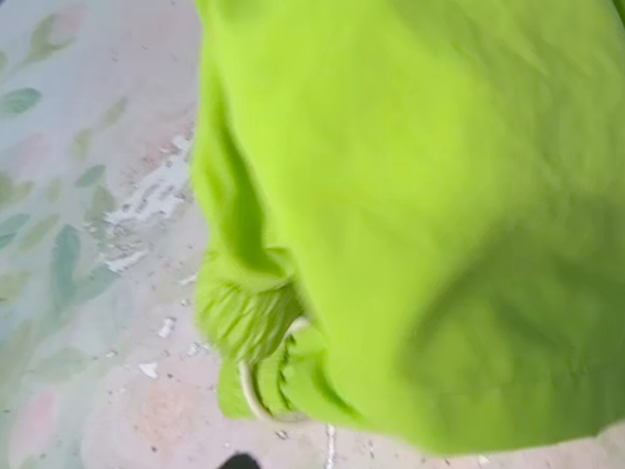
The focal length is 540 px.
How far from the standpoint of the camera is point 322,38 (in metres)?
0.182

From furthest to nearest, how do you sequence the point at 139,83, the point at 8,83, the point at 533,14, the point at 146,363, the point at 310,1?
the point at 8,83
the point at 139,83
the point at 146,363
the point at 310,1
the point at 533,14

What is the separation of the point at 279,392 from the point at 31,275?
0.911 feet

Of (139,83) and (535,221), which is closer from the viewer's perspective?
(535,221)

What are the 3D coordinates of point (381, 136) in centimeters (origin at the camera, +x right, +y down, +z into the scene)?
(2.3, -3.0, 18.0)

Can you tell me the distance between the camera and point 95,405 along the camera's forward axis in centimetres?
42.2

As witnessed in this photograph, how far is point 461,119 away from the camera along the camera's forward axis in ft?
0.546

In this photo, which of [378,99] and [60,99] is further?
[60,99]

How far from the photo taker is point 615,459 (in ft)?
0.785

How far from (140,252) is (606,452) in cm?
33.3

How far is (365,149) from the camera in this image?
0.183 meters

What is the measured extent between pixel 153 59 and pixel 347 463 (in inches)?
13.98

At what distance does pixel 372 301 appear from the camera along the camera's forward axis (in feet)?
0.605

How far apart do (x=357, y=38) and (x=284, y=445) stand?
0.234 metres

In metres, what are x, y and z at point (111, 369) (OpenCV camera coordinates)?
(-0.118, 0.078, 0.424)

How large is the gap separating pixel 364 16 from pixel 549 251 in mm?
96

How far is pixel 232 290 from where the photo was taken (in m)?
0.285

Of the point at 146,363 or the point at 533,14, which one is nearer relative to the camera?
the point at 533,14

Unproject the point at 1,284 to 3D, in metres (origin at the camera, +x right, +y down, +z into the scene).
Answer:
(-0.213, 0.029, 0.507)

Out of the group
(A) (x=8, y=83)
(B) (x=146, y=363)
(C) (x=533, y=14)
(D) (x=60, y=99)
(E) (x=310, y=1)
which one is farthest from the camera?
(A) (x=8, y=83)

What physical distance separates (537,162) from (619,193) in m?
0.033

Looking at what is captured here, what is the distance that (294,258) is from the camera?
7.81 inches

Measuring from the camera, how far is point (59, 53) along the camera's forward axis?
0.582 meters
